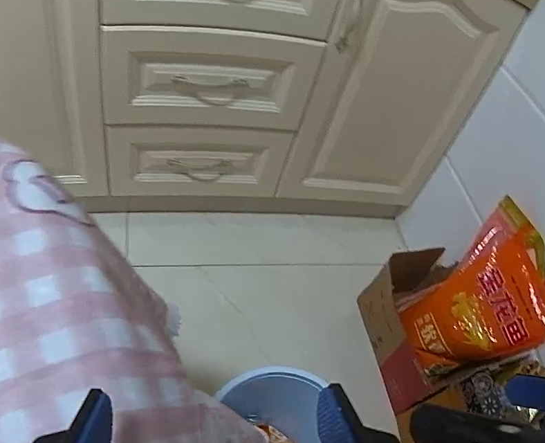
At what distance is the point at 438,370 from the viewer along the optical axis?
2.807 ft

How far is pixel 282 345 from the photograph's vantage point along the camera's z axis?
0.926 metres

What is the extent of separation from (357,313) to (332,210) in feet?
0.982

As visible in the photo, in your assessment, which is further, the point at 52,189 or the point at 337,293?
the point at 337,293

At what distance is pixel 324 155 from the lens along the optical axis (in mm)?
995

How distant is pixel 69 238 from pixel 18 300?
3.5 cm

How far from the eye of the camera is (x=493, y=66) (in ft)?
2.701

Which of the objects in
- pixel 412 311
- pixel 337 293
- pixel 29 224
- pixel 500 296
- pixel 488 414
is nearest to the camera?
pixel 29 224

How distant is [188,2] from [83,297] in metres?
0.637

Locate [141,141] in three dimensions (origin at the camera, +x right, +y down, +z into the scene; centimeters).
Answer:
(-26.9, -17.3, 85.6)

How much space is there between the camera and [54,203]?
0.171 meters

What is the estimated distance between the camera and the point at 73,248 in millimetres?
159

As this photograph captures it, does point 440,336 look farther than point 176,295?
No

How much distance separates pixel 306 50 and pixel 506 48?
457 millimetres

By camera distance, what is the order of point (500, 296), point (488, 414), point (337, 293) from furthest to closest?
point (337, 293), point (500, 296), point (488, 414)

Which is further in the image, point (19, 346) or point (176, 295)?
point (176, 295)

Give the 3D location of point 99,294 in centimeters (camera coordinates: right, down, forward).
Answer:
(-6.5, 2.7, 15.1)

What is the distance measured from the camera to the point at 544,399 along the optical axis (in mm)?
186

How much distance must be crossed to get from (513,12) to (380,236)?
0.728 metres

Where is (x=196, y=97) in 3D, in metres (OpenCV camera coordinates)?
(-0.141, -0.244, 0.795)

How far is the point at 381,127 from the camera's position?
95.0 cm

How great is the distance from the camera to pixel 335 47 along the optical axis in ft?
2.486

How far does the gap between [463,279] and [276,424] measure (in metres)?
0.478
